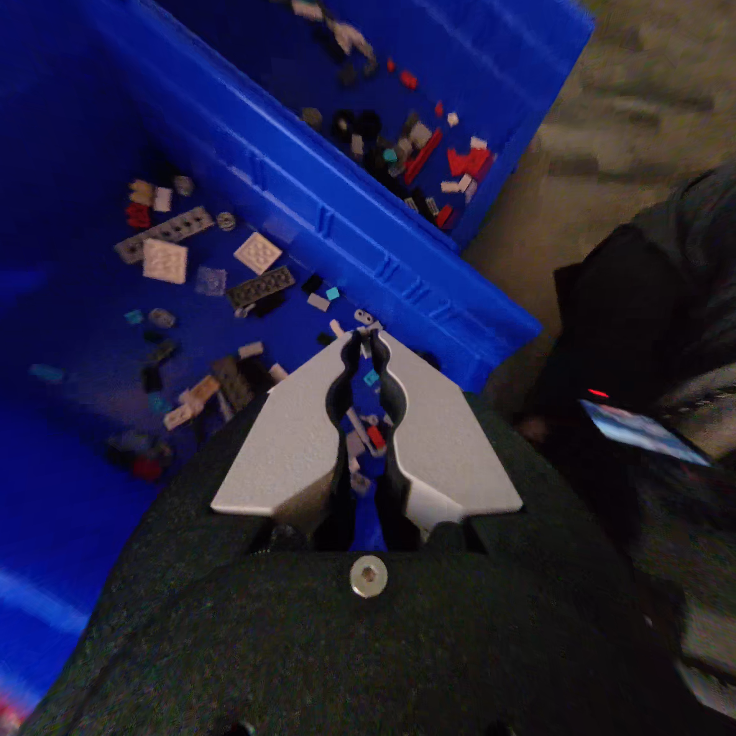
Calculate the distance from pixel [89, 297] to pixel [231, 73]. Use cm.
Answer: 16.1 cm
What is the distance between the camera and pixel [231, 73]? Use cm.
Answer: 14.3 cm
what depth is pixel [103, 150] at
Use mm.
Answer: 188 mm
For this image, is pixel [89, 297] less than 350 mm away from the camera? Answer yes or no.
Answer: yes
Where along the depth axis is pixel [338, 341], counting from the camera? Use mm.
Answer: 123 mm
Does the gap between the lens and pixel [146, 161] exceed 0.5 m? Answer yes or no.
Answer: no
